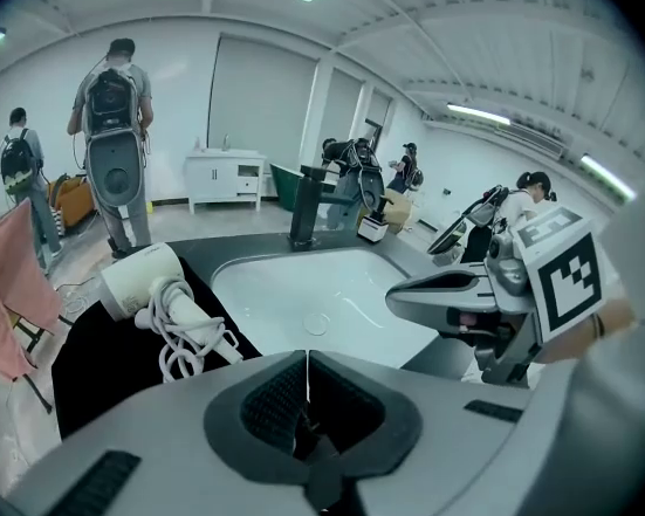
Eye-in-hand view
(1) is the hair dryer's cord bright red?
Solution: no, the cord is a pale whitish colour.
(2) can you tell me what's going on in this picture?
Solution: a gripper is in front of a white sink with a hair dryer lying on a black cloth beside it, while several people wearing backpack-like gear stand around a bright room.
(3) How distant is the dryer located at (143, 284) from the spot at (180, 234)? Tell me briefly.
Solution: The estimated distance from the dryer located at (143, 284) to the spot at (180, 234) is 1.93m.
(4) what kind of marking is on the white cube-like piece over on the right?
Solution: a black and white square marker pattern
